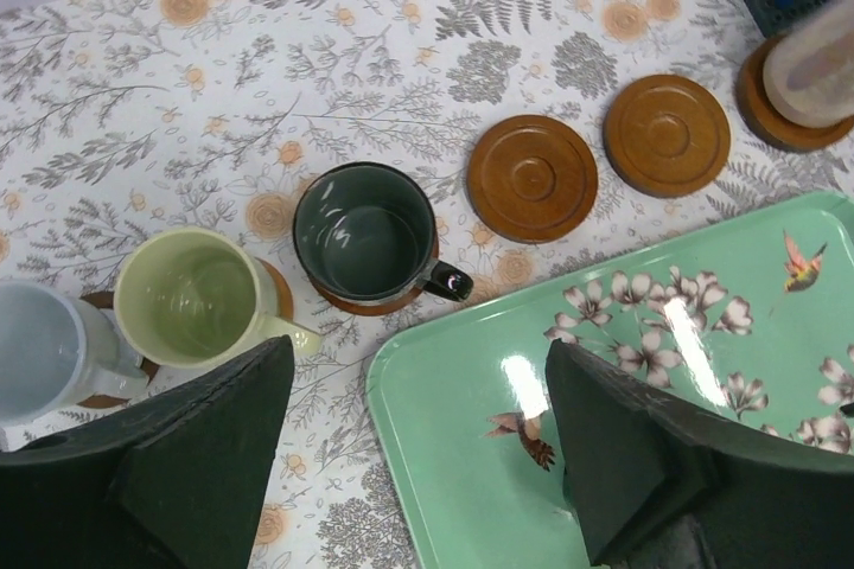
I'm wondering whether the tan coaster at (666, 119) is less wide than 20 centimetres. Yes.
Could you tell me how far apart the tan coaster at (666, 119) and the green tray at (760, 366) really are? About 22.4 centimetres.
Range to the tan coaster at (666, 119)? It's 43.9 centimetres away.
